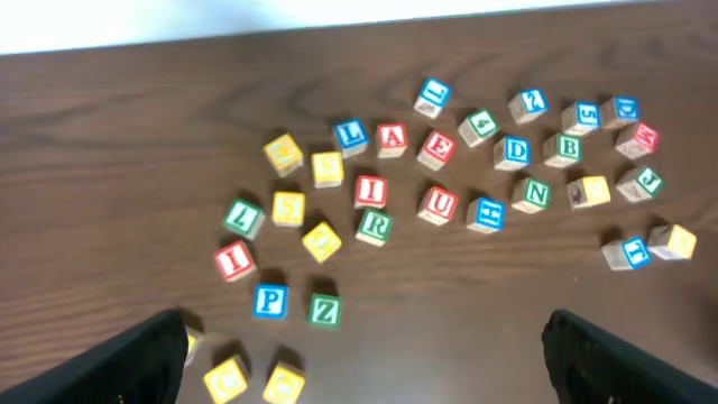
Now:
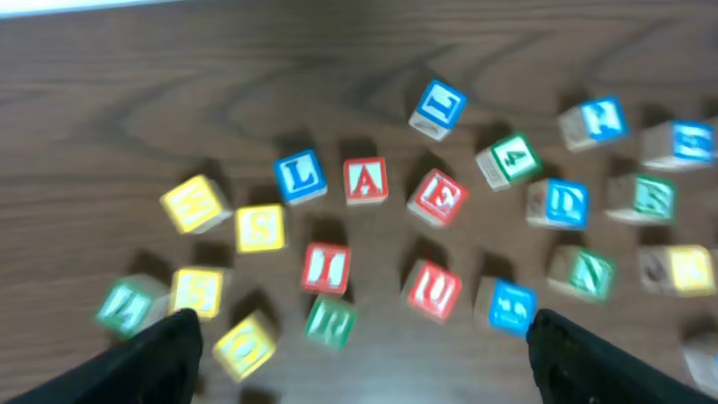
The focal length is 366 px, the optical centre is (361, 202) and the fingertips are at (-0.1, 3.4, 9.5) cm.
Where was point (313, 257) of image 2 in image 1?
[362, 183]
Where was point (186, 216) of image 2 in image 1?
[280, 157]
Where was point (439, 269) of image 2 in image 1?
[443, 190]
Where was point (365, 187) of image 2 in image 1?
[392, 141]
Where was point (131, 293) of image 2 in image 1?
[245, 207]
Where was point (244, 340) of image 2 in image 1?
[321, 236]
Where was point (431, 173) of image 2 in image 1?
[432, 133]
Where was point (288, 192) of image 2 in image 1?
[344, 144]
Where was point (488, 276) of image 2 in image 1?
[473, 201]
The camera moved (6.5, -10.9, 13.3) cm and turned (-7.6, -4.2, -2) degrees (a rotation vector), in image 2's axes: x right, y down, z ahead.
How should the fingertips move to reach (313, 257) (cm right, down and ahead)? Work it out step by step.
Same point in image 1: (362, 183)
Lens distortion: small
Corrected for the turn = (362, 183) rotated by (7.6, 4.2, 2) degrees = (391, 134)
Shift in y = 134 − 257 = -123 px
Pixels from centre = 134 − 202 = -68 px
Depth = (focal length × move down − pixels from centre × move ahead) / shift = (366 × (-10.9) − (-68) × 13.3) / (-123) = (-3989.4 − (-904.4)) / (-123) = -3085 / (-123) = 25.1 cm
Right of the camera = (x − centre x) × depth / focal length = (313 − 361) × 25.1 / 366 = -3.3 cm
Down from the camera = (y − centre y) × depth / focal length = (257 − 202) × 25.1 / 366 = 3.8 cm
Offset = (right, down, depth) − fingertips = (-3.3, 3.8, 25.1) − (-0.1, 3.4, 9.5) = (-3.2, 0.4, 15.6) cm
Would closing now pinch that exact spot? no
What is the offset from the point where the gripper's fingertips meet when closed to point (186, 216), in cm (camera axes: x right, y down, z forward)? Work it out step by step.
Same point in image 1: (280, 157)
Lens distortion: small
Corrected for the turn = (280, 157) rotated by (7.6, 4.2, 2) degrees = (309, 105)
Shift in x = 309 − 186 = 123 px
Pixels from centre = 309 − 361 = -52 px
Depth = (focal length × move right − pixels from centre × move ahead) / shift = (366 × 6.5 − (-52) × 13.3) / 123 = (2379 − (-691.6)) / 123 = 3070.6 / 123 = 25.0 cm
Right of the camera = (x − centre x) × depth / focal length = (186 − 361) × 25.0 / 366 = -12.0 cm
Down from the camera = (y − centre y) × depth / focal length = (216 − 202) × 25.0 / 366 = 1.0 cm
Offset = (right, down, depth) − fingertips = (-12.0, 1.0, 25.0) − (-0.1, 3.4, 9.5) = (-11.9, -2.4, 15.5) cm
Would closing now pinch that exact spot? no
